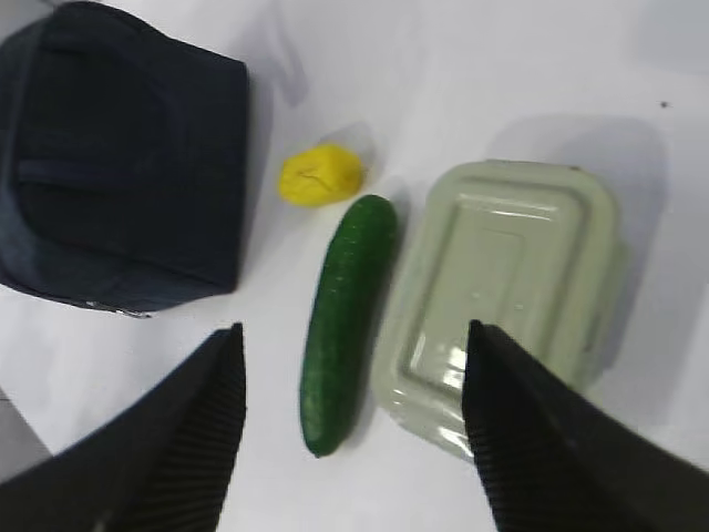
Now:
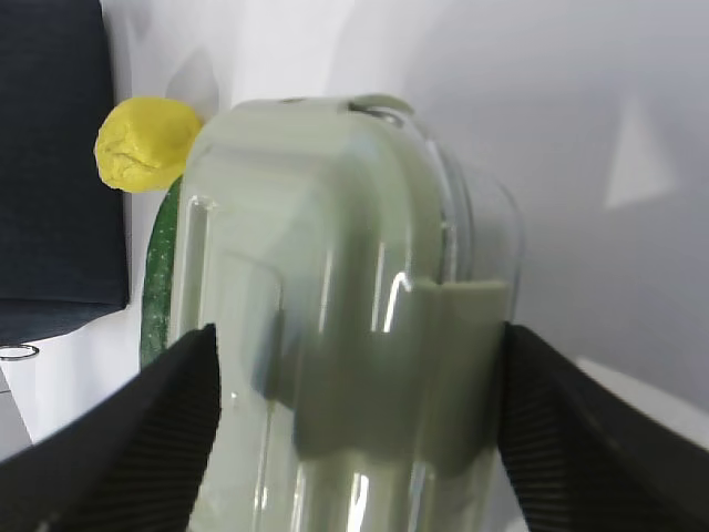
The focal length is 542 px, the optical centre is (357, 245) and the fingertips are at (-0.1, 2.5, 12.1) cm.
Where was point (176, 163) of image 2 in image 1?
[345, 190]
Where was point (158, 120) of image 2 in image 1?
[343, 161]
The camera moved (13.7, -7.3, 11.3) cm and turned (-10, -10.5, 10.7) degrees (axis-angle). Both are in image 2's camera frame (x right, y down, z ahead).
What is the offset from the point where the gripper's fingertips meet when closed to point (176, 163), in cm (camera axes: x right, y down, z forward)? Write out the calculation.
Same point in image 1: (345, 190)
Lens distortion: small
With the camera's turn undone = (345, 190) rotated by (10, 10.5, -10.7) degrees = (426, 85)
Disparity in x = 426 − 176 = 250 px
Pixels from centre = 426 − 357 = 69 px
Depth = (focal length × move right − pixels from centre × move ahead) / disparity = (542 × 13.7 − 69 × 11.3) / 250 = (7425.4 − 779.7) / 250 = 6645.7 / 250 = 26.6 cm
Right of the camera = (x − centre x) × depth / focal length = (176 − 357) × 26.6 / 542 = -8.9 cm
Down from the camera = (y − centre y) × depth / focal length = (163 − 245) × 26.6 / 542 = -4.0 cm
From the fingertips = (right, down, depth) − fingertips = (-8.9, -4.0, 26.6) − (-0.1, 2.5, 12.1) = (-8.8, -6.5, 14.5) cm
Would the fingertips close on that exact spot? no
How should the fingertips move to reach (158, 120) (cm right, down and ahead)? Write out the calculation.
Same point in image 1: (343, 161)
Lens distortion: small
With the camera's turn undone = (343, 161) rotated by (10, 10.5, -10.7) degrees = (419, 54)
Disparity in x = 419 − 158 = 261 px
Pixels from centre = 419 − 357 = 62 px
Depth = (focal length × move right − pixels from centre × move ahead) / disparity = (542 × 13.7 − 62 × 11.3) / 261 = (7425.4 − 700.6) / 261 = 6724.8 / 261 = 25.8 cm
Right of the camera ≈ -9.3 cm
Down from the camera ≈ -5.9 cm
From the fingertips = (right, down, depth) − fingertips = (-9.3, -5.9, 25.8) − (-0.1, 2.5, 12.1) = (-9.2, -8.4, 13.7) cm
Would the fingertips close on that exact spot? no
